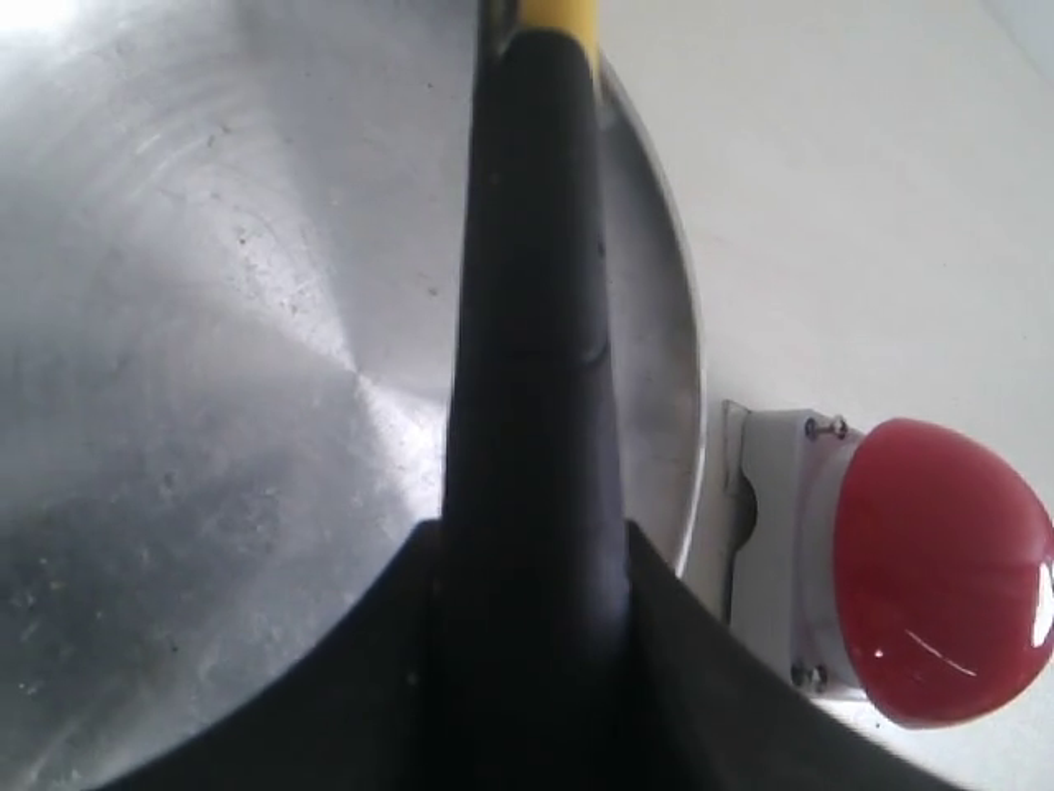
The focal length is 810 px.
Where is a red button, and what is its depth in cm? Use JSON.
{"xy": [942, 531], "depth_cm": 21.9}
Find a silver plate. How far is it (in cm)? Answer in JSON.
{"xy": [233, 173], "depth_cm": 15.5}
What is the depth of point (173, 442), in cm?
14.7
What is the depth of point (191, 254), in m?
0.150
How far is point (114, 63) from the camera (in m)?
0.140
